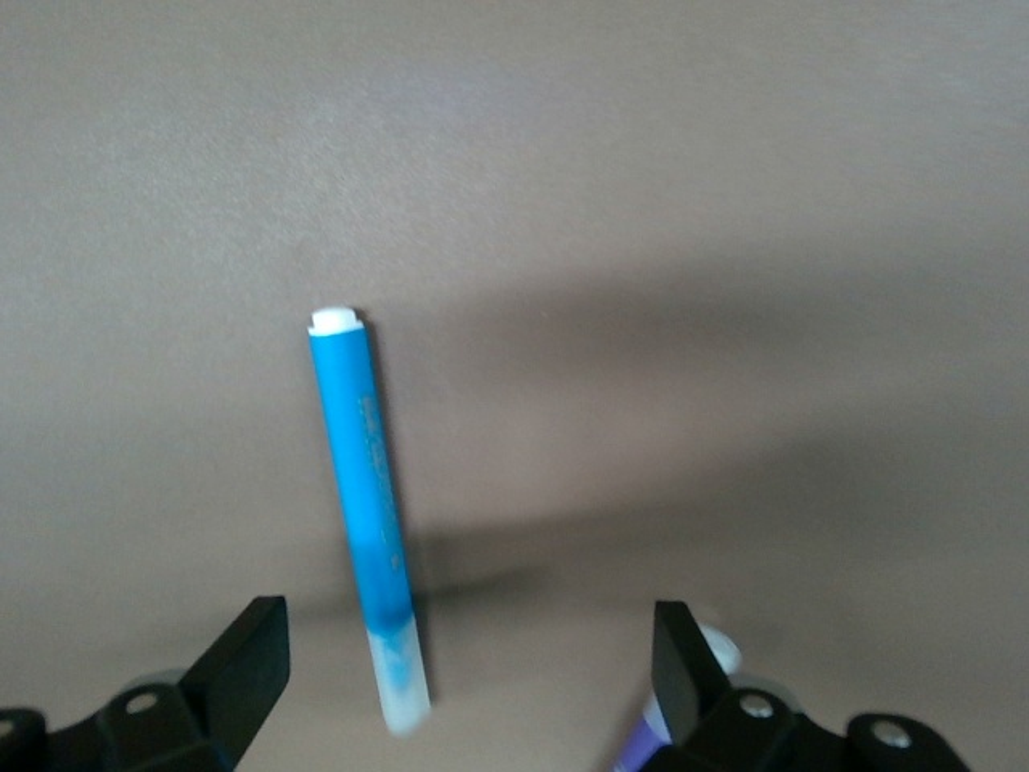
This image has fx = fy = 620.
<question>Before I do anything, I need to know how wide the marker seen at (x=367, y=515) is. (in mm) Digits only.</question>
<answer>16</answer>
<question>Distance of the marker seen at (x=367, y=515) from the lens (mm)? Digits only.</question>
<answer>184</answer>
